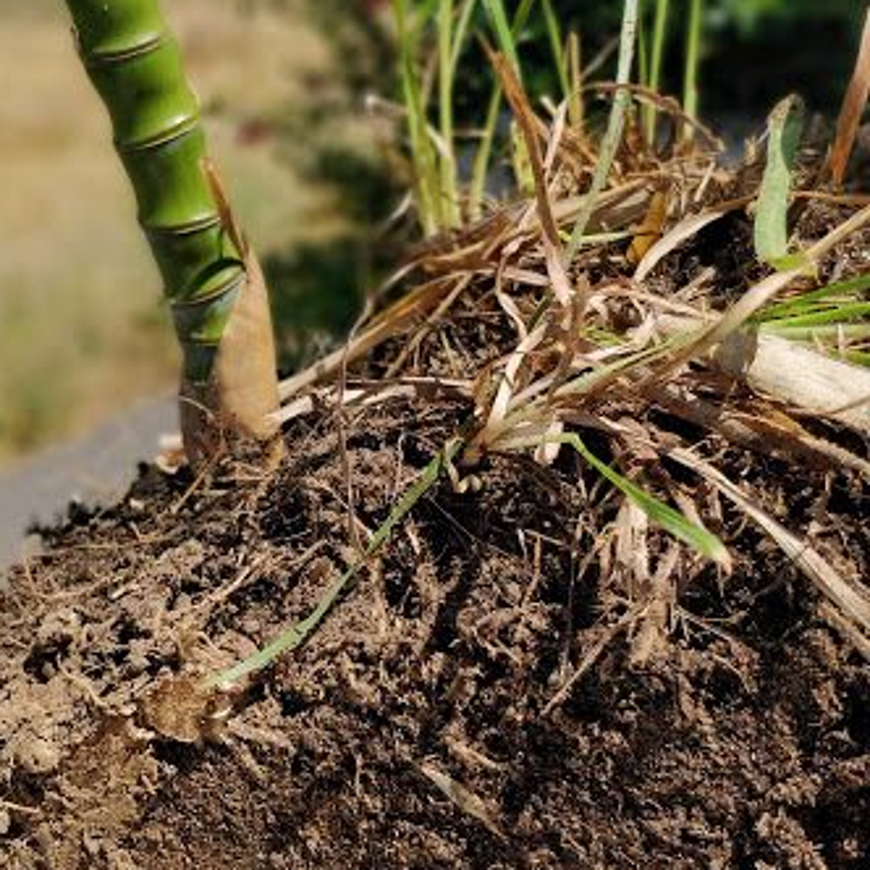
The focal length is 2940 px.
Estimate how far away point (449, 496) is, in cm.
55.3
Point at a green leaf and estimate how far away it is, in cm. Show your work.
Location: (341, 577)
Opposite edges: (224, 690), (462, 444)
Size in pixels = √((462 − 224)² + (690 − 444)²) = 342 px
Actual size ≈ 6.3 cm
Distance from the camera = focal length × actual size / size in pixels = 2940 × 6.3 / 342 = 54.2 cm
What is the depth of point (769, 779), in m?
0.538
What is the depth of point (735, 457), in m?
0.545
